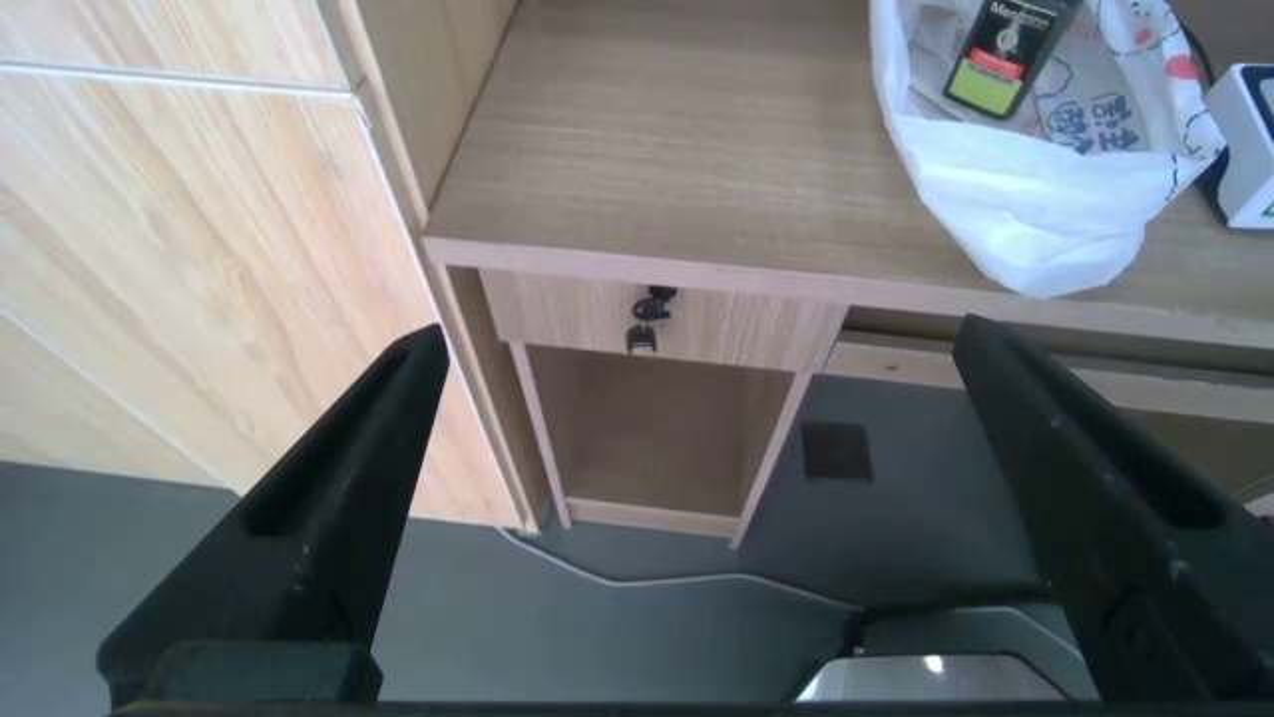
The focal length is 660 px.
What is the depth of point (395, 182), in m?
0.441
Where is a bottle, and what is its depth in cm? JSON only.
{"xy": [998, 76], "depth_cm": 52.6}
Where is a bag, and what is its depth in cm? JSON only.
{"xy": [1046, 186], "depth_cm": 41.1}
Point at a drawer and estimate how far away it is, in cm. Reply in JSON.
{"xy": [727, 327], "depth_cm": 54.1}
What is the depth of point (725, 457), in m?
1.029
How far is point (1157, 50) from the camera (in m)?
0.487
